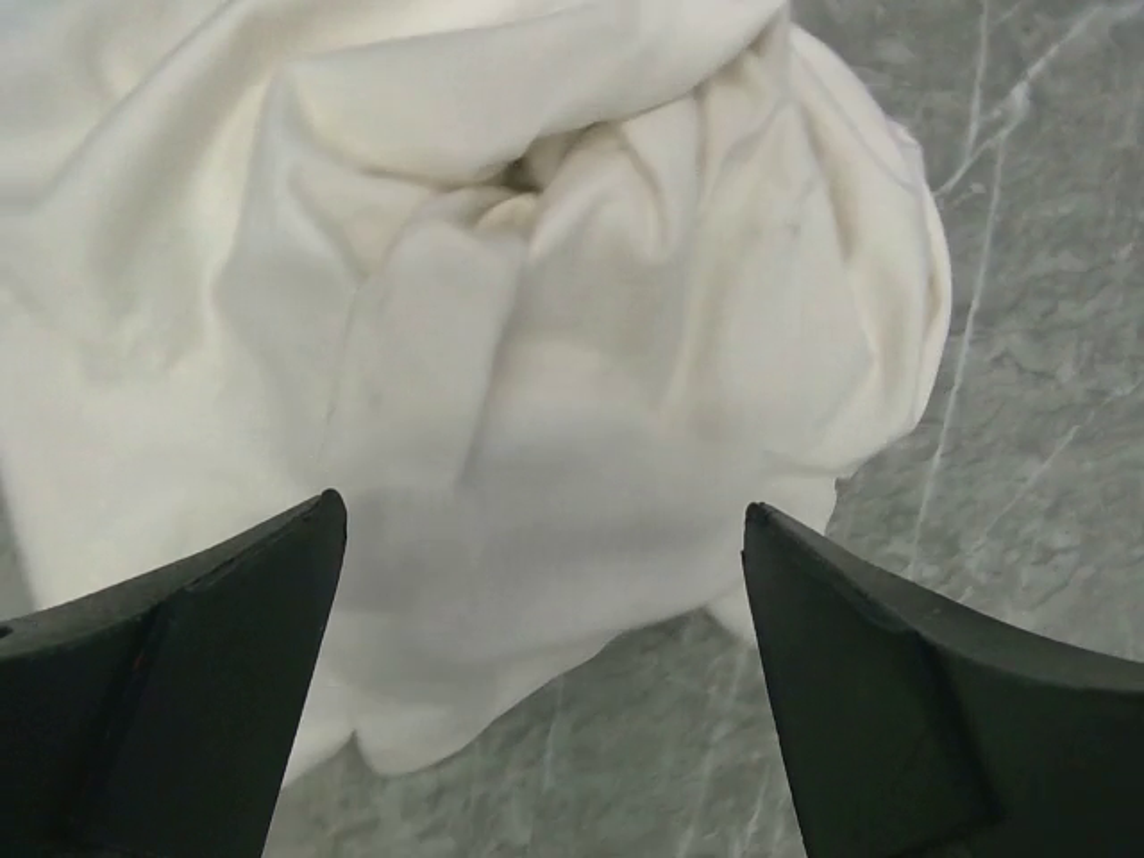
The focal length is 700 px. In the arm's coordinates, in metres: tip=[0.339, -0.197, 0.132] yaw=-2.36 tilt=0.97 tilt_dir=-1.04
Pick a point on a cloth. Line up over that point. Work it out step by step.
Cloth: pixel (565, 281)
Where the gripper would land: (482, 502)
Error right in the image: about 0.025 m
Error up in the image: about 0.068 m
Image right, in the arm's axes = (cos(yaw), sin(yaw)) = (cos(-2.36), sin(-2.36)) = (-0.710, -0.704)
Image up, in the arm's axes = (-sin(yaw), cos(yaw)) = (0.704, -0.710)
Move = error right * image right + error up * image up = 0.025 * (-0.710, -0.704) + 0.068 * (0.704, -0.710) = (0.030, -0.066) m
Target = tip + move = (0.339, -0.197) + (0.030, -0.066) = (0.369, -0.263) m
Length of the move = sqrt(0.030^2 + (-0.066)^2) = 0.072 m
Already lined up (within 0.02 m)? 0.072 >= 0.02, so no
